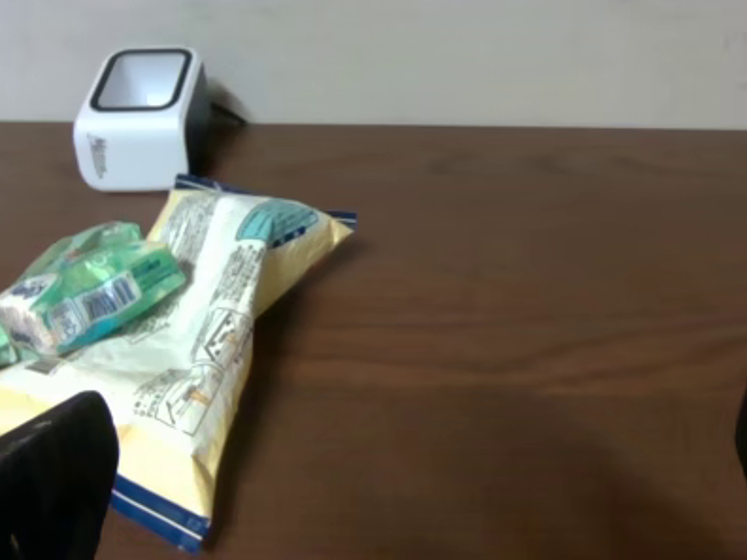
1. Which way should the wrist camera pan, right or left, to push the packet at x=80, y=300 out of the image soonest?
right
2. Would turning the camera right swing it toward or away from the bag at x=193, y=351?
away from
